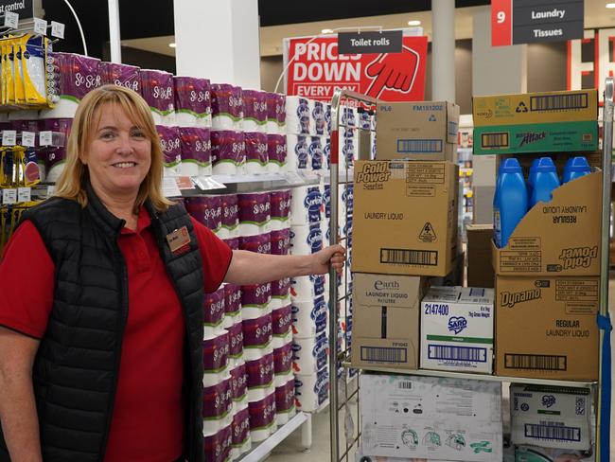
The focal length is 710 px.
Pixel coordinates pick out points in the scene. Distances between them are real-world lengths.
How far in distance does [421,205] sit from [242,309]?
4.82 ft

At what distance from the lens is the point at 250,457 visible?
11.2ft

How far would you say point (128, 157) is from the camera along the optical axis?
6.12 feet

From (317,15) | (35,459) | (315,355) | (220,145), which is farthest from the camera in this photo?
(317,15)

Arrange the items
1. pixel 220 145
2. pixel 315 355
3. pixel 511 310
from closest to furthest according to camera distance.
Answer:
pixel 511 310, pixel 220 145, pixel 315 355

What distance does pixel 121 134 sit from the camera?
6.13ft

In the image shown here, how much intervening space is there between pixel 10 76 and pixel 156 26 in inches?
393

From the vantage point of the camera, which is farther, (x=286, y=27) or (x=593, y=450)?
(x=286, y=27)

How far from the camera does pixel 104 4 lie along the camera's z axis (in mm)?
11477

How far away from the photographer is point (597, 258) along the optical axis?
2.10 metres

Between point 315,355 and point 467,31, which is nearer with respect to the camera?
point 315,355

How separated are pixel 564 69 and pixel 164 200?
11.2 m

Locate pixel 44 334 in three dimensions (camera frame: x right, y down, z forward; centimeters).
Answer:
(-65, 25, 175)

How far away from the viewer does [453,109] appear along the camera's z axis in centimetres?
259

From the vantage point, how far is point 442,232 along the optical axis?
2203 mm

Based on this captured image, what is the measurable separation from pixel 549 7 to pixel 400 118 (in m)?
3.60

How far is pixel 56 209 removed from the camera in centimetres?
177

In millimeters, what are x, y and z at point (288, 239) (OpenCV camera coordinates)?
(-101, 42, 3711)

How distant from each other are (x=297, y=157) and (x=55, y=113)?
161 cm

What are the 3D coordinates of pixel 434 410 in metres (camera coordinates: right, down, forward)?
(0.41, 0.58, 2.30)

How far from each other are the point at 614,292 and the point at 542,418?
7.19m

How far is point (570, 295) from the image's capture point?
7.00ft

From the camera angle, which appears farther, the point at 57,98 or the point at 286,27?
the point at 286,27
